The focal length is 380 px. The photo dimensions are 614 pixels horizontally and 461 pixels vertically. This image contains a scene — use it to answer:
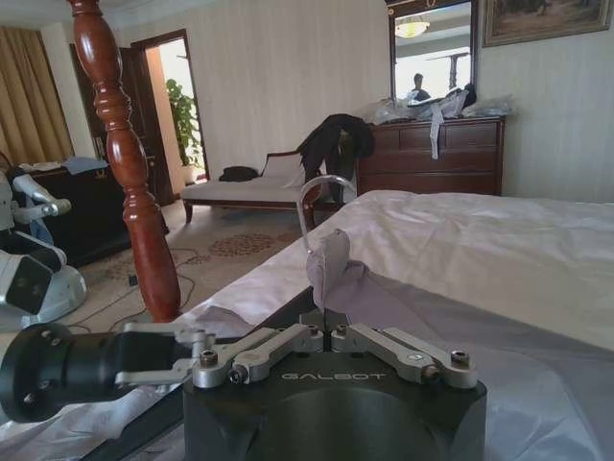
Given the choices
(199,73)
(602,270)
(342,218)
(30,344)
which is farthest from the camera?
(199,73)

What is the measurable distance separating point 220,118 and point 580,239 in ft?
13.527

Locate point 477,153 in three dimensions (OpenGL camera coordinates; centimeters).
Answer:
(134.0, 61.1, -285.2)

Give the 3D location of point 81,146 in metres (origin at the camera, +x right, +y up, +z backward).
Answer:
(-2.772, 1.089, -4.676)

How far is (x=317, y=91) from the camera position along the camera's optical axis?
382.0 cm

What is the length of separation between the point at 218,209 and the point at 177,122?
77.13 inches

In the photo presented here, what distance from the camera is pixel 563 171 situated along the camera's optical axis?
3.044 m

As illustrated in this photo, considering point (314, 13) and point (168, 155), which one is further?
point (168, 155)

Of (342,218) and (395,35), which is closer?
(342,218)

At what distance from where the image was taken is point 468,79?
10.228 feet

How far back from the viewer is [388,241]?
3.786 ft

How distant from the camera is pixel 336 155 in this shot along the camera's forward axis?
9.982ft

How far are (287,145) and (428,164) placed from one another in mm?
1689

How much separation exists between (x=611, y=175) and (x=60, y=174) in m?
4.296

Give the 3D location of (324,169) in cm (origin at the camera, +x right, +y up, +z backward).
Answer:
(19.3, 54.0, -318.7)

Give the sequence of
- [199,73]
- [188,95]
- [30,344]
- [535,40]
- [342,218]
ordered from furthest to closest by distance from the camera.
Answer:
1. [188,95]
2. [199,73]
3. [535,40]
4. [342,218]
5. [30,344]

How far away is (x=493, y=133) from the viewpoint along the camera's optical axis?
2.759m

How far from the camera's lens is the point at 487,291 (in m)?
0.786

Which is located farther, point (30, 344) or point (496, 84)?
point (496, 84)

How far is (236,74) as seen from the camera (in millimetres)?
4207

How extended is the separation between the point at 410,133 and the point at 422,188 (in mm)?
469

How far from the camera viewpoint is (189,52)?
4433 millimetres

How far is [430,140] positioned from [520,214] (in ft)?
6.022
